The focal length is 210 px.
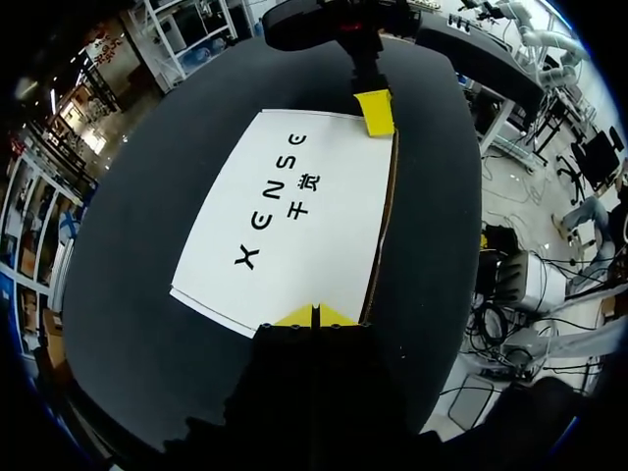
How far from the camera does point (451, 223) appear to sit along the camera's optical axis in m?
0.163

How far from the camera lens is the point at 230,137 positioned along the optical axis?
23.5 centimetres

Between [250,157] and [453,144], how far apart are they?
229 millimetres

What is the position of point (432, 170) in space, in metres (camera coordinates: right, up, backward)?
(0.121, 0.063, -0.185)

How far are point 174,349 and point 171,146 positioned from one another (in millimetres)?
294

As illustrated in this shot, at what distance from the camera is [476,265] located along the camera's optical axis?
0.146 metres

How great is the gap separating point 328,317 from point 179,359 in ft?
0.560

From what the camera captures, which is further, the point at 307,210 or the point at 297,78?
the point at 297,78

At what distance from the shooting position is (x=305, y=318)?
98mm

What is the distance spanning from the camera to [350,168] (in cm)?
14.5

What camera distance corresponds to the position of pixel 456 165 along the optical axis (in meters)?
0.185

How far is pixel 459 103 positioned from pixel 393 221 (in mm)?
265

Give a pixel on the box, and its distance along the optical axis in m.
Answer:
(295, 217), 0.137 m

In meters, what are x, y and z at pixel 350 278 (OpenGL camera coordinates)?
(0.020, -0.028, -0.118)

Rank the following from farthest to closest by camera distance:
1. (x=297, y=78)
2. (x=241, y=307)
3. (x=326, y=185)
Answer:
(x=297, y=78)
(x=326, y=185)
(x=241, y=307)

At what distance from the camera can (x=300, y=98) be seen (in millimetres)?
248

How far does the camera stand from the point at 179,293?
12.9 centimetres

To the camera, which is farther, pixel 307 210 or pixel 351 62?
pixel 351 62
